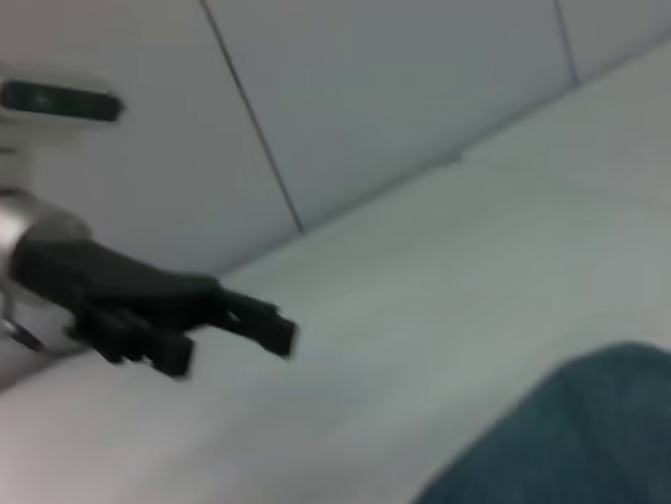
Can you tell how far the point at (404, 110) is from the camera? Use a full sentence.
Seen from the camera, the point at (404, 110) lies at a depth of 950 millimetres.

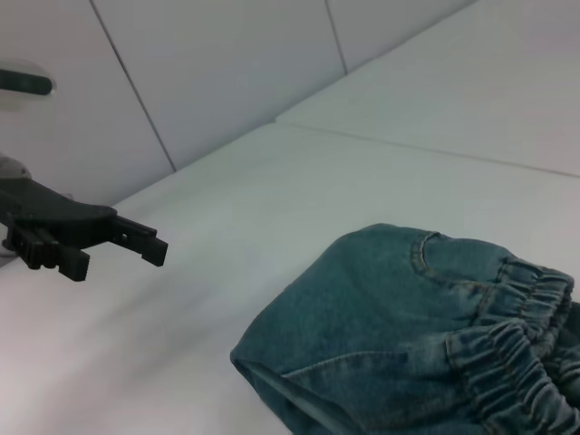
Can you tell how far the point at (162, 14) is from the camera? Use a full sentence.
Seen from the camera, the point at (162, 14) lies at a depth of 831 millimetres.

